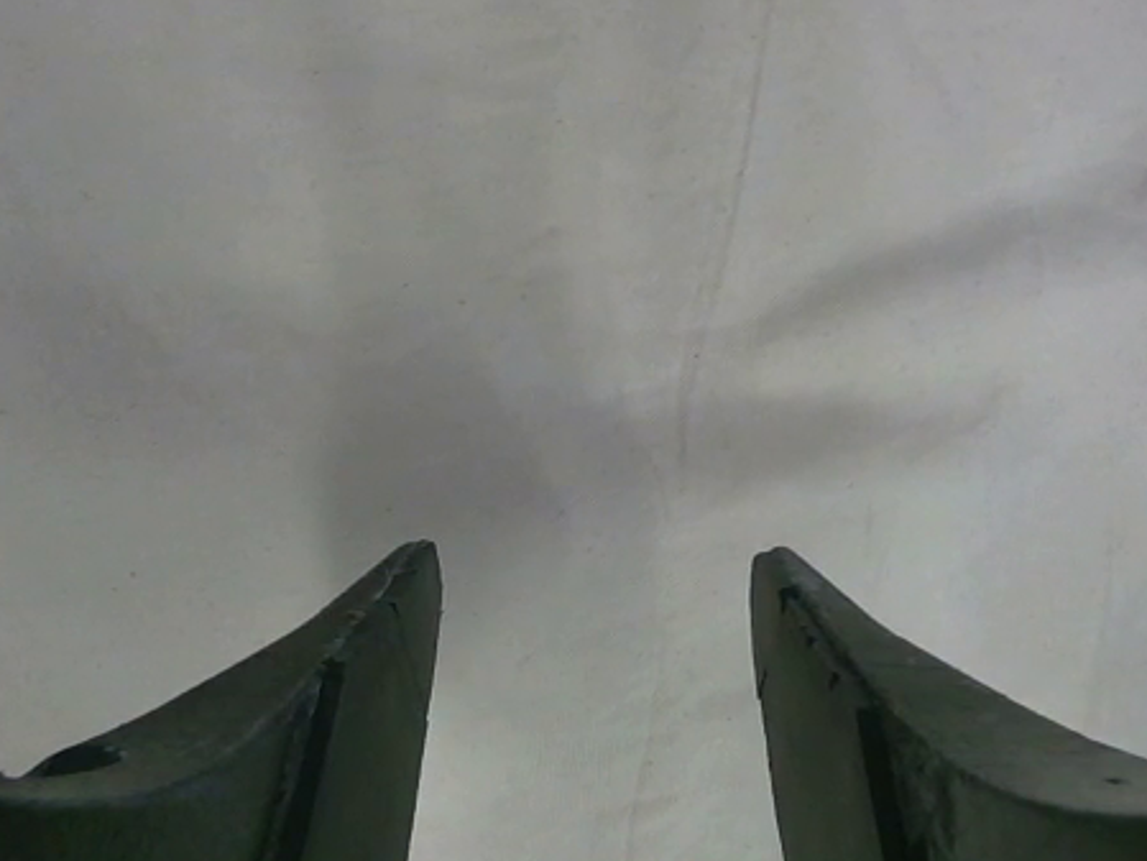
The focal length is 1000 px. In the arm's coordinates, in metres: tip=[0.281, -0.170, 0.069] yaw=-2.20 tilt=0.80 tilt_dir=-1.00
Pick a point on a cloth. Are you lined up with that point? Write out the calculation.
Cloth: at (609, 213)
Spot straight below the gripper: (507, 508)
Offset right in the image ≈ 0.020 m
Offset up in the image ≈ 0.058 m
Image right, in the arm's axes = (cos(yaw), sin(yaw)) = (cos(-2.20), sin(-2.20)) = (-0.589, -0.808)
Image up, in the arm's axes = (-sin(yaw), cos(yaw)) = (0.808, -0.589)
Move = offset right × image right + offset up × image up = 0.020 × (-0.589, -0.808) + 0.058 × (0.808, -0.589) = (0.035, -0.050) m
Target = tip + move = (0.281, -0.170) + (0.035, -0.050) = (0.316, -0.220) m
Distance to move = √(0.035² + (-0.050)²) = 0.061 m
Lined up (within 0.02 m)? 0.061 ≥ 0.02, so no
